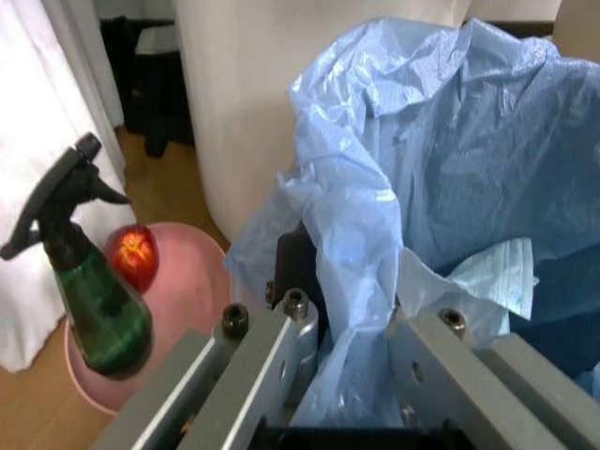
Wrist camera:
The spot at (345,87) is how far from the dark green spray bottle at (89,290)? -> Approximately 29.9 cm.
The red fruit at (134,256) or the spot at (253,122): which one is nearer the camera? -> The closer one is the spot at (253,122).
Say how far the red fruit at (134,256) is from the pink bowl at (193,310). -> About 9.6 cm, straight-line.
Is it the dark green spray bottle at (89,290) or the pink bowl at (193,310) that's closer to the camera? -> The dark green spray bottle is closer.
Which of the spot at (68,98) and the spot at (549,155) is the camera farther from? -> The spot at (68,98) sits farther back.
